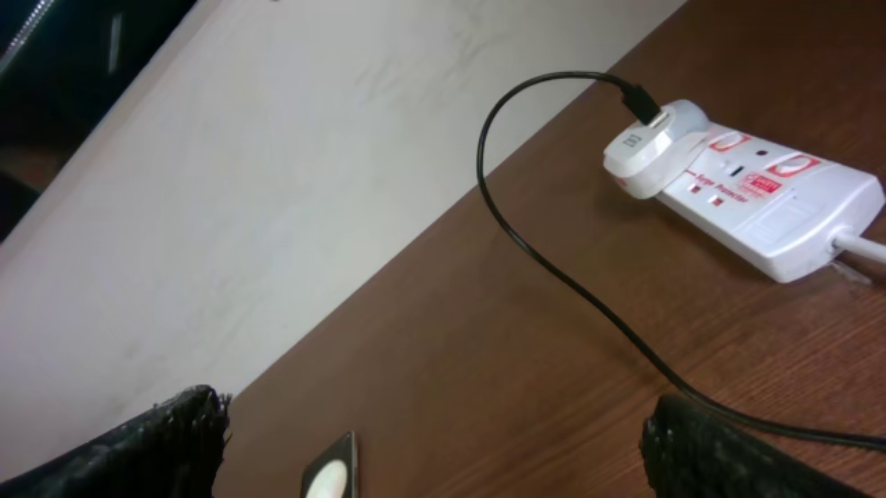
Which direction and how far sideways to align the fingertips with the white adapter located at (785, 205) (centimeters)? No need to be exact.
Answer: right by 19
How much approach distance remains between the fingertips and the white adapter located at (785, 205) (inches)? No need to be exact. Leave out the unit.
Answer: 6
